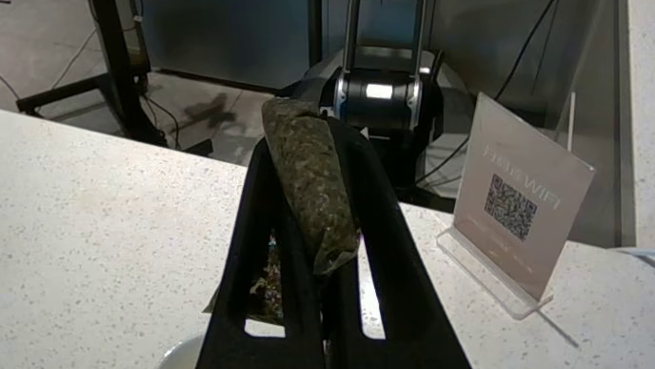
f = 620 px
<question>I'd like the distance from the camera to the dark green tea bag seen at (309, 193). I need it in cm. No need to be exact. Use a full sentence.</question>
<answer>Seen from the camera, the dark green tea bag seen at (309, 193) lies at a depth of 10 centimetres.</answer>
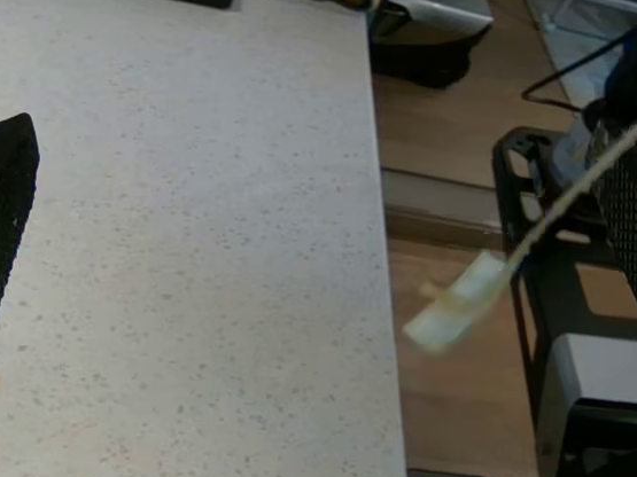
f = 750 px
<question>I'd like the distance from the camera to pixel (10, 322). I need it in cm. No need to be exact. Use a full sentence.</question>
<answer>Seen from the camera, pixel (10, 322) lies at a depth of 40 centimetres.</answer>
